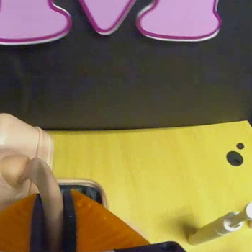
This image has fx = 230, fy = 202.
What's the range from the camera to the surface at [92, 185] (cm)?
42.5
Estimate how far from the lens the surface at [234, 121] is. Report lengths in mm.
693
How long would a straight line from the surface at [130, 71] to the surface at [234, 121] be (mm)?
476
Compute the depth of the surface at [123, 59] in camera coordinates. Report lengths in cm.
35.3
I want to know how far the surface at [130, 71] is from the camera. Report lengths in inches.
15.1
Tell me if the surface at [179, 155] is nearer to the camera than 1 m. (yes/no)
Yes.
